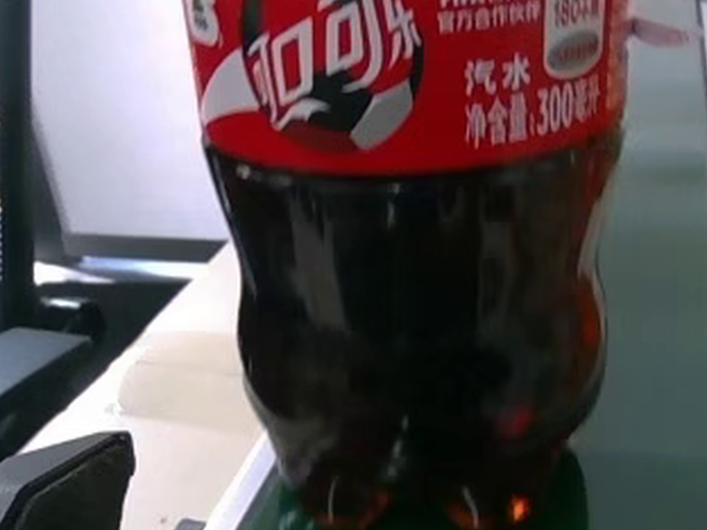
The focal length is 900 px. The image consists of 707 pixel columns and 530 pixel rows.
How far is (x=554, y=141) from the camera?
121 mm

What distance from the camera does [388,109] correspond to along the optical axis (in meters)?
0.114

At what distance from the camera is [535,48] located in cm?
11.4

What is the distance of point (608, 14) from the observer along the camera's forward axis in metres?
0.120

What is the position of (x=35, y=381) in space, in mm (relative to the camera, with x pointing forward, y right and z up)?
(579, -209, -77)

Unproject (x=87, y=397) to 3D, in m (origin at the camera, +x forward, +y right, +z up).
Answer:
(0.354, -0.107, -0.053)

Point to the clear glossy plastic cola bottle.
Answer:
[411, 164]

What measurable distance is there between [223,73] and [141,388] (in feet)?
0.821

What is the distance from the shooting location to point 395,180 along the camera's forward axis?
0.118 meters

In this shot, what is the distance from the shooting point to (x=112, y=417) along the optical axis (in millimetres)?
336

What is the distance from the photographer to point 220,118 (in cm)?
12.5

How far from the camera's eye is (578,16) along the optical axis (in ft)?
0.382

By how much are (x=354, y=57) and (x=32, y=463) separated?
0.061m

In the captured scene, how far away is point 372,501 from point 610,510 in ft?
0.134
